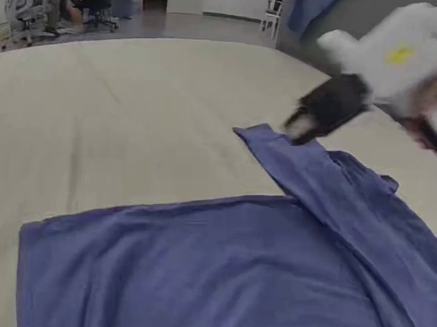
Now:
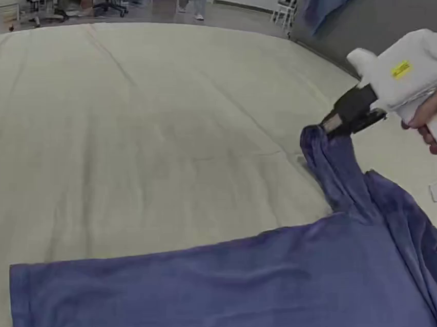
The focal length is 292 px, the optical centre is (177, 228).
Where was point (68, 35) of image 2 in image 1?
[59, 52]
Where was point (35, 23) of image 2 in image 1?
[26, 41]
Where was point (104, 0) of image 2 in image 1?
[94, 17]
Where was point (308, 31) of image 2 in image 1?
[293, 38]
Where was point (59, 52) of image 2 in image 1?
[49, 70]
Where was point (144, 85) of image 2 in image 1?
[131, 98]
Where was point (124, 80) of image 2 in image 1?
[111, 94]
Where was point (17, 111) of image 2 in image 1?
[9, 127]
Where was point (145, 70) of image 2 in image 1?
[132, 84]
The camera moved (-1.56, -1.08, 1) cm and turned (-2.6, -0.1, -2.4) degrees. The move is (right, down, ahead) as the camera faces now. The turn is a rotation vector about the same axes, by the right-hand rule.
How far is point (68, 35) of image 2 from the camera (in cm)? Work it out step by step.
In image 1: (59, 52)
Lens distortion: too large to triangulate
Estimated depth ≈ 75.7 cm
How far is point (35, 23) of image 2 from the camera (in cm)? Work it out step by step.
In image 1: (26, 41)
Lens distortion: too large to triangulate
Estimated depth ≈ 273.0 cm
